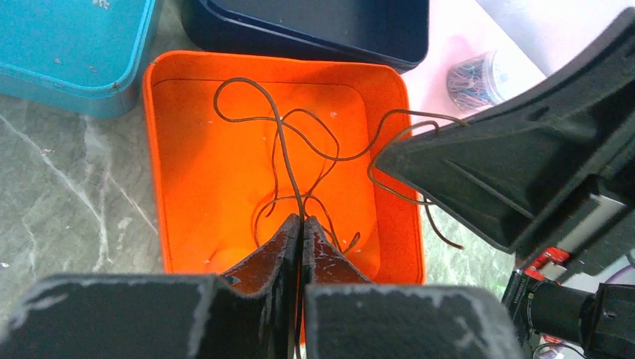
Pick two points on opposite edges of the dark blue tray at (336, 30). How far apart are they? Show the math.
Real span ≈ 18.6 cm
Opposite edges: (189, 35), (427, 35)
Span in the image = 427 − 189 = 238 px
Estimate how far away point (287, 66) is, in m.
0.215
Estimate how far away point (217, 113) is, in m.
0.235
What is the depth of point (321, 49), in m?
0.226
